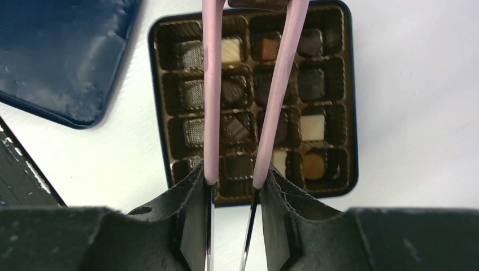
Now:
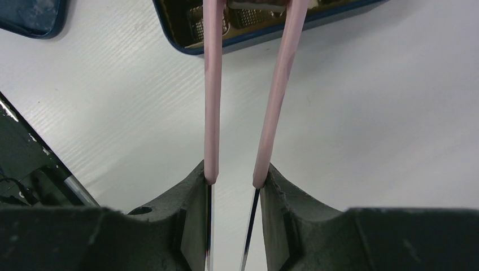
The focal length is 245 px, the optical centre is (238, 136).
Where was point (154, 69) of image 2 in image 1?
hidden
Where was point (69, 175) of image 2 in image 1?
hidden
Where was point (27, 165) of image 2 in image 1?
hidden
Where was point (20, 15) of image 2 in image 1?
[68, 110]
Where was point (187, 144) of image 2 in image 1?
hidden
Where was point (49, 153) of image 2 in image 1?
hidden
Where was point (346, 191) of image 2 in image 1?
hidden
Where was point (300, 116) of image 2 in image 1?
hidden
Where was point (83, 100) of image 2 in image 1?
[111, 177]
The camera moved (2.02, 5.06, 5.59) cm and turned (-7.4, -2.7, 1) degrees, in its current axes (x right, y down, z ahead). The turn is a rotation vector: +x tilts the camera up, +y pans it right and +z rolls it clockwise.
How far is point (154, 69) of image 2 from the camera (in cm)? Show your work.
Same point in image 1: hidden, so can't triangulate
Depth ≈ 23.8 cm
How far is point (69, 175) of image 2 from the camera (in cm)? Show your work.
Same point in image 1: hidden, so can't triangulate
Depth ≈ 27.5 cm
